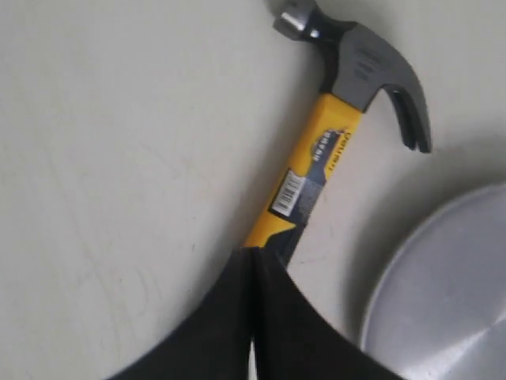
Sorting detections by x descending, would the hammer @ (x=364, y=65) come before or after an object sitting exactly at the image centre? Before.
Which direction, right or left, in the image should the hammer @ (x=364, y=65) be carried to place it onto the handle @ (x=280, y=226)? Left.
